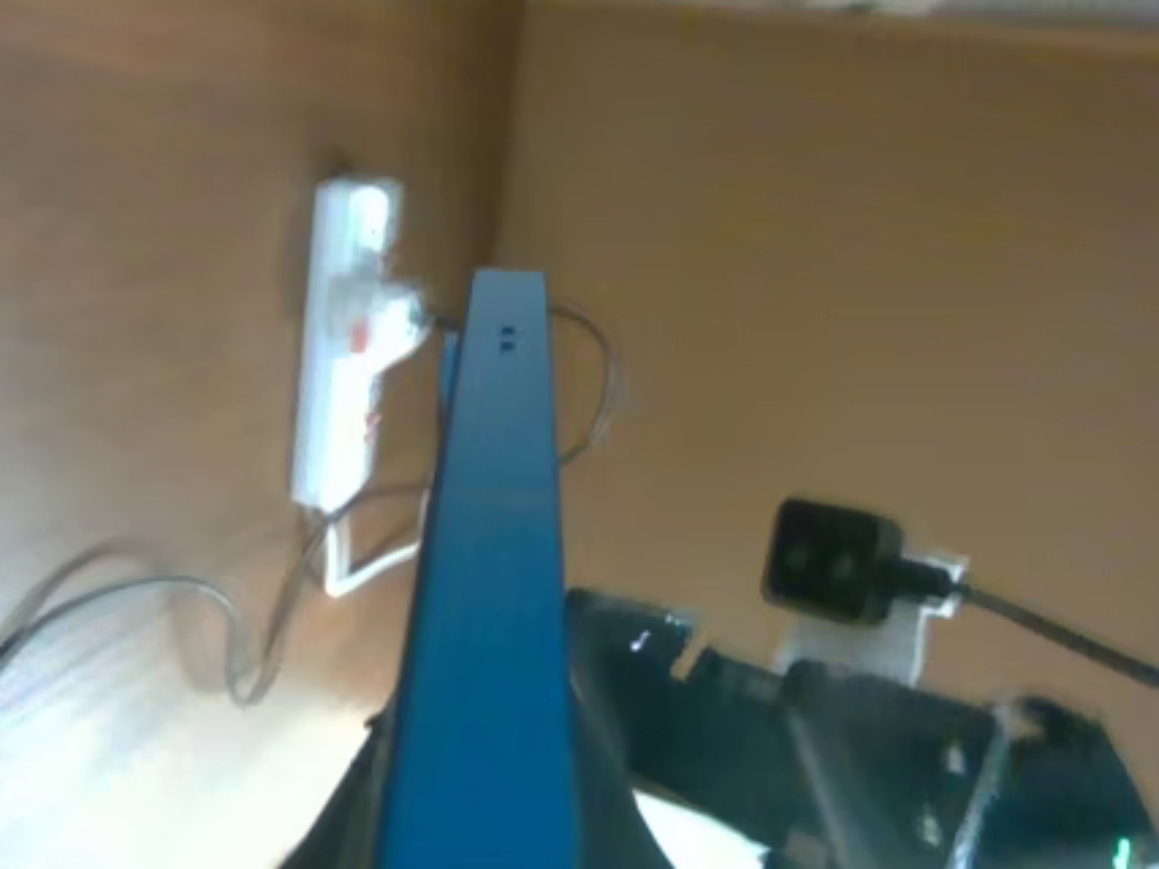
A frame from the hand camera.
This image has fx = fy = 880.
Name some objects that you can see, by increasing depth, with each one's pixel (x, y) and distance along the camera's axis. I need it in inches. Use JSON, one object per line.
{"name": "black power adapter", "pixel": [834, 563], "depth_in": 12.7}
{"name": "white power strip", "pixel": [359, 321], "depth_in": 20.4}

